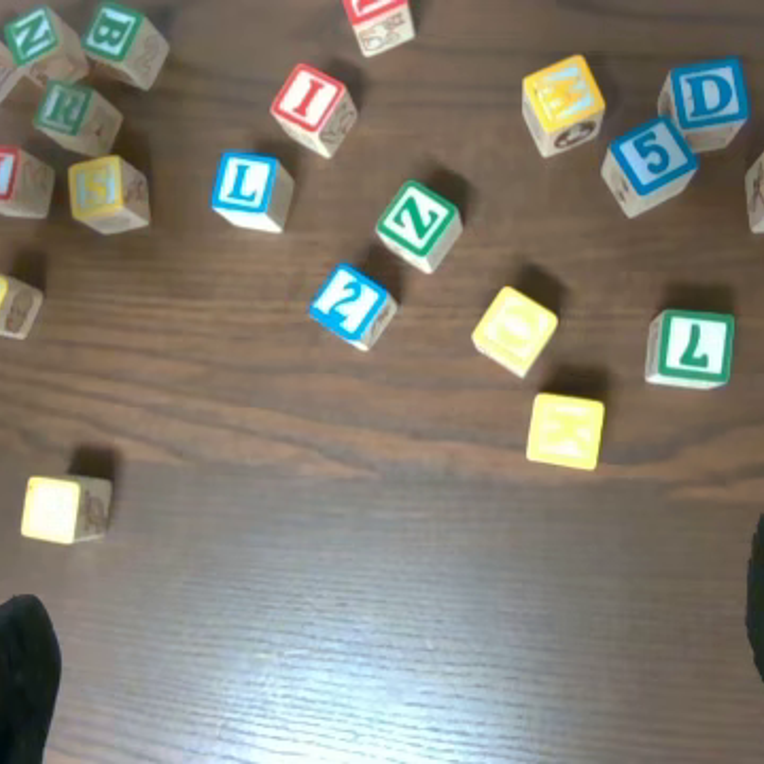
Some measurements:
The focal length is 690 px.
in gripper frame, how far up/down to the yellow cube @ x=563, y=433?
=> For the arm to point straight at the yellow cube @ x=563, y=433, its up/down shift in the gripper frame is 7.9 cm down.
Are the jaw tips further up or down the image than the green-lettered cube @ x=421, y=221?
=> The jaw tips are further down in the image.
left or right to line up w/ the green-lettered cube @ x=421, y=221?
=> I'd say right.
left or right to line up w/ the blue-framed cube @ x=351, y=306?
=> I'd say left.
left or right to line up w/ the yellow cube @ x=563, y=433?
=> I'd say right.
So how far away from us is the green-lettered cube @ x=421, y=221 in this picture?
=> Looks like 32.8 cm.
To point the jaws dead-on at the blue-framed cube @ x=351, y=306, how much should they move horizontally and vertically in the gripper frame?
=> It's 1.5 cm to the left and 3.5 cm down.
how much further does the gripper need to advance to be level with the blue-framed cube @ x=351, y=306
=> Still 24.2 cm.
